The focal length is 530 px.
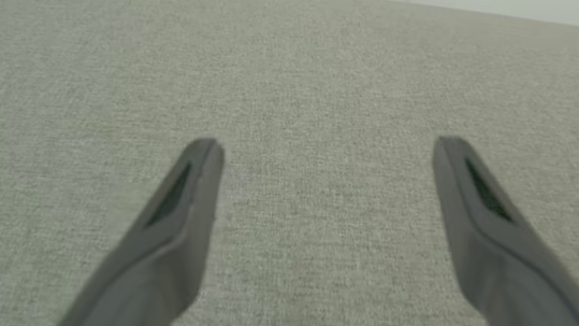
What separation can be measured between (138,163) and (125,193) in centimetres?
1.8

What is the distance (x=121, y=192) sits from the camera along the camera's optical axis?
0.228 metres

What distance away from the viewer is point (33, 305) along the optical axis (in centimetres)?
19.3

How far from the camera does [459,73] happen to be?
32.4 centimetres

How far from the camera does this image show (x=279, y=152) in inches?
9.91

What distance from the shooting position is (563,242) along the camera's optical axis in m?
0.231

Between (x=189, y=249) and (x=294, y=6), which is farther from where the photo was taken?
(x=294, y=6)

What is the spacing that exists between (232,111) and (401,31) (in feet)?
0.511

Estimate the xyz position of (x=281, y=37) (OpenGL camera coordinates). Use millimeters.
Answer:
(-5, 82, -338)

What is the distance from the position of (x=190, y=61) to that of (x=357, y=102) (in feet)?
0.324

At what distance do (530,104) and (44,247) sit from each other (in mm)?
260

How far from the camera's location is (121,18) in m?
0.339

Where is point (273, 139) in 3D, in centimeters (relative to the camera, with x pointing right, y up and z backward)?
(-0.8, 1.2, -25.8)

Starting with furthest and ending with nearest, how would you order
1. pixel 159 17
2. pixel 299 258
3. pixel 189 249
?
pixel 159 17, pixel 299 258, pixel 189 249

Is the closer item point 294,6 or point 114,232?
point 114,232

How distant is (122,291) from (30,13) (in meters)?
0.320

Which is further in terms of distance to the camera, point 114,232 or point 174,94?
point 174,94

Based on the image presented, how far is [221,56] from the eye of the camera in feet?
1.017

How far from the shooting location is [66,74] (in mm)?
285

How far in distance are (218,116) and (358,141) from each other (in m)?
0.071

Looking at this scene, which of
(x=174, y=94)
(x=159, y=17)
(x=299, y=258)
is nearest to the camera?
(x=299, y=258)

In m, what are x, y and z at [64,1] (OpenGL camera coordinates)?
(-0.155, 0.111, -0.357)

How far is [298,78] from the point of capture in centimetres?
30.0
